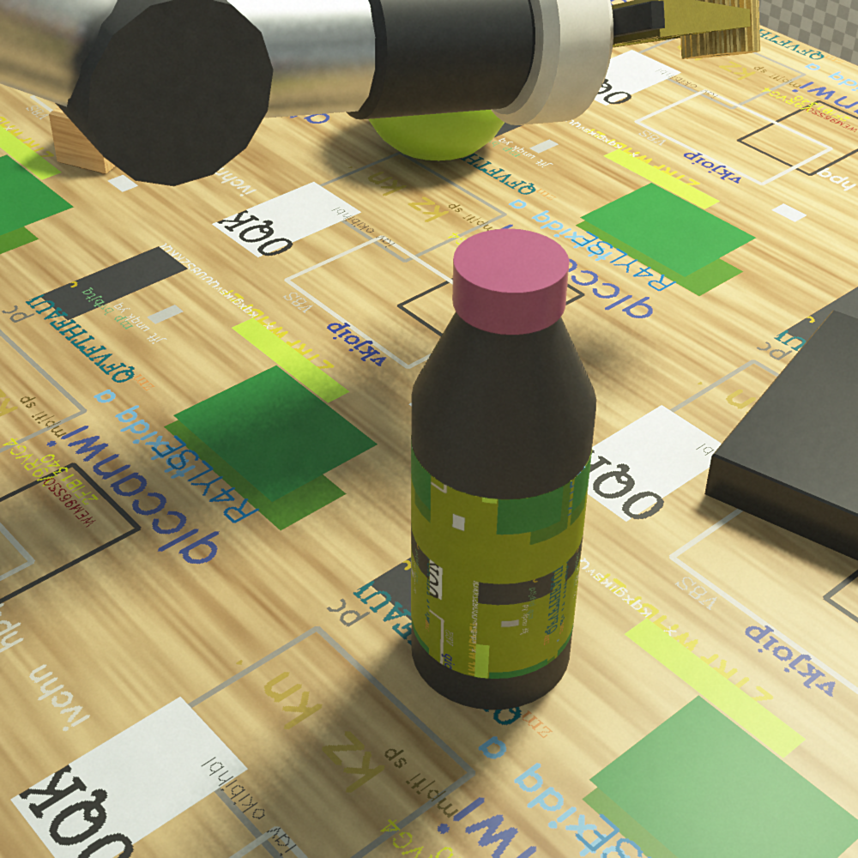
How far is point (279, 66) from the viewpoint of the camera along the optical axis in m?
0.445

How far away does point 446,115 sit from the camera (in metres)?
0.668

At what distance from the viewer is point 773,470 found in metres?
0.506

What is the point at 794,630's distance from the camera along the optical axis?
47.5cm

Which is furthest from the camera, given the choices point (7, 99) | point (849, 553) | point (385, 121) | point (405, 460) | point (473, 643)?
point (7, 99)

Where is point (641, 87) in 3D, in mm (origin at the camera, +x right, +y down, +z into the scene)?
(114, -183, 773)

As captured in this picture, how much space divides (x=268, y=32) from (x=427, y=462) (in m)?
0.146

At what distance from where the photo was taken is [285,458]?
1.769 feet

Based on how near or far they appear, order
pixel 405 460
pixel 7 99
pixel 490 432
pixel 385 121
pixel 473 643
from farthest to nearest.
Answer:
pixel 7 99
pixel 385 121
pixel 405 460
pixel 473 643
pixel 490 432

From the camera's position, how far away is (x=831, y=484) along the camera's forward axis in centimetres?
50.0

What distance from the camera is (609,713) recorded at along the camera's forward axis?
0.448 metres

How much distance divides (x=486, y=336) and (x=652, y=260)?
28.8cm

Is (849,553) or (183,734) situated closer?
(183,734)

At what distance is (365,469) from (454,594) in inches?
4.84

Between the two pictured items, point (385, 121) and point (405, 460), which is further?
point (385, 121)

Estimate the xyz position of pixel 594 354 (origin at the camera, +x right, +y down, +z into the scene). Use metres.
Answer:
(0.068, -0.030, 0.590)

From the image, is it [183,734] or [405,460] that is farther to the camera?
[405,460]

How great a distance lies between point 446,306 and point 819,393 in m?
0.163

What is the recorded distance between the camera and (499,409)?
37.8cm

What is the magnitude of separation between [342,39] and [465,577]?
173 millimetres

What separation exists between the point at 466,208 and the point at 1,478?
0.848 ft

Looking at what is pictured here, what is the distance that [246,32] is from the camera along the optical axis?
425 mm

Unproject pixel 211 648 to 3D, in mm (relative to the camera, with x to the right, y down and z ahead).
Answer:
(-71, 71, 467)
